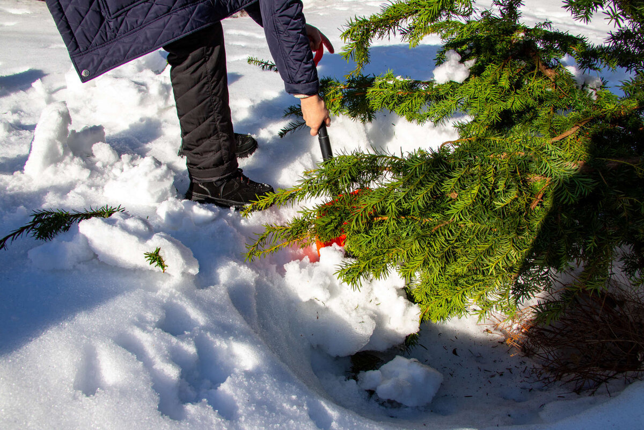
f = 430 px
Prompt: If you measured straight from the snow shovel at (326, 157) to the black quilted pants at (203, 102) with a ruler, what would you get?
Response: About 39.5 centimeters

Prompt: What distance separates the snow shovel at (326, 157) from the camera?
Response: About 129.8 centimeters

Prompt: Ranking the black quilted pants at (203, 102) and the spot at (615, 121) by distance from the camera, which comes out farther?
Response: The black quilted pants at (203, 102)

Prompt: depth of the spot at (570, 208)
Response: About 99.2 centimeters

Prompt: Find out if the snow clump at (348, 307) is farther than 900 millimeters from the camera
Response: Yes

